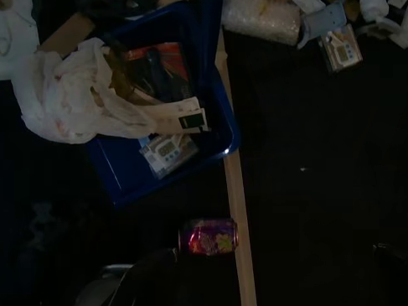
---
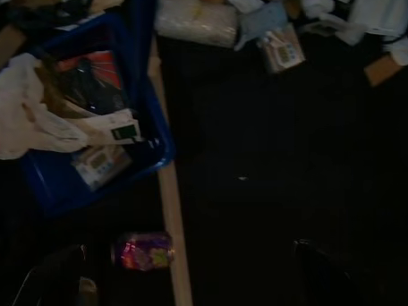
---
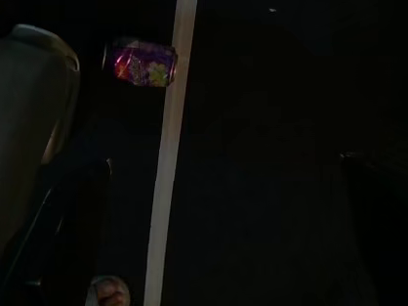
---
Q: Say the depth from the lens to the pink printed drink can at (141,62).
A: 49.3 centimeters
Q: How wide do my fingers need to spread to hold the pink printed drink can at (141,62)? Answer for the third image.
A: 5.8 centimeters
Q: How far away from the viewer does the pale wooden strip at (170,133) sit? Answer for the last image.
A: 56.7 centimeters
